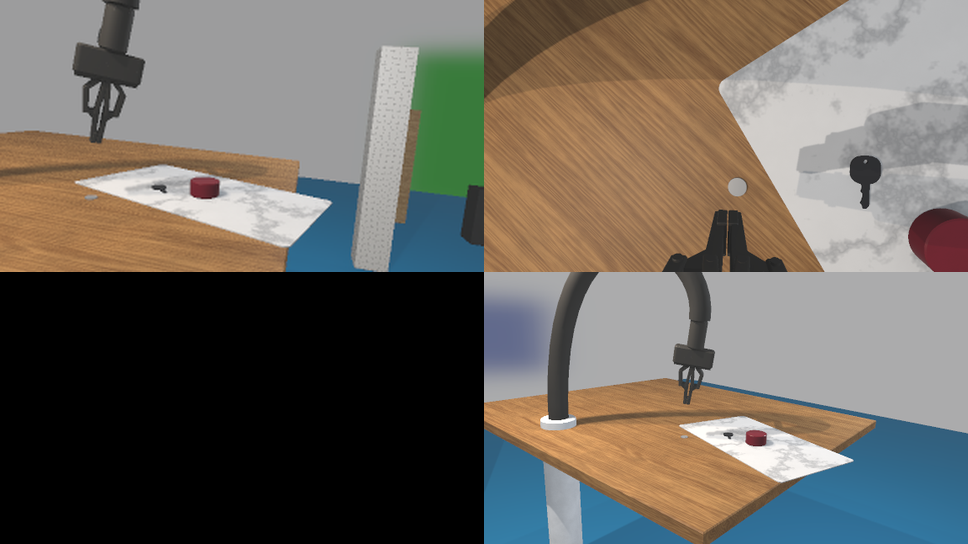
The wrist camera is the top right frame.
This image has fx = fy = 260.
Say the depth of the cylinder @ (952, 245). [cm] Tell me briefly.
The camera is 20.6 centimetres from the cylinder @ (952, 245).
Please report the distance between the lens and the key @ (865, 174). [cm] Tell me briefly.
Looks like 23.5 centimetres.
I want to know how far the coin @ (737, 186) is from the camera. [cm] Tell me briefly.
Roughly 25.7 centimetres.
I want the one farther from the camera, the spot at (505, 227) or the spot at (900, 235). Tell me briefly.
Probably the spot at (505, 227).
